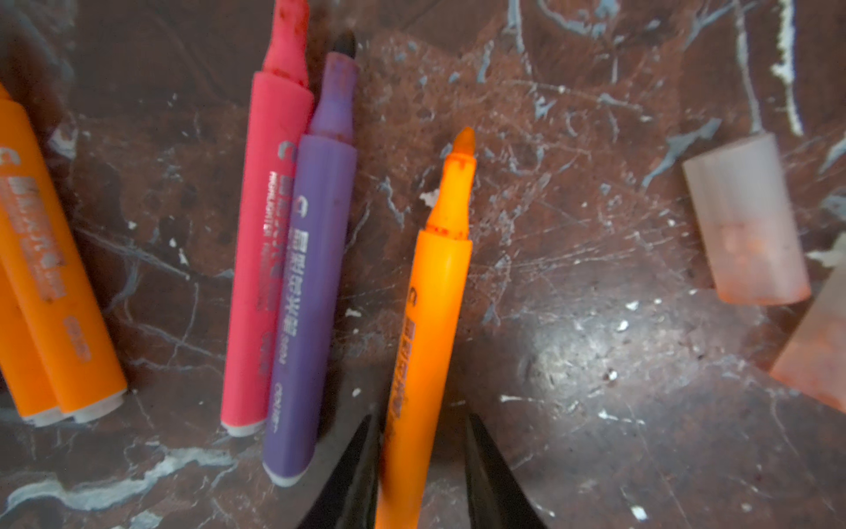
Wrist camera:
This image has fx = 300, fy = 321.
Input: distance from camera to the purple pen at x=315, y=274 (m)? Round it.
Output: About 0.08 meters from the camera.
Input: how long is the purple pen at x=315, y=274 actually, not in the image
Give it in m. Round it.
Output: Around 0.12 meters, longest side.
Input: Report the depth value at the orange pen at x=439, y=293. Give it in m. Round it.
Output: I'd estimate 0.08 meters.
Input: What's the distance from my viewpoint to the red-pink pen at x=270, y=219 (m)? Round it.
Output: I'd estimate 0.08 meters.
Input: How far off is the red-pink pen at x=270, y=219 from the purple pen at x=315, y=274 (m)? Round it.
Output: ~0.02 meters
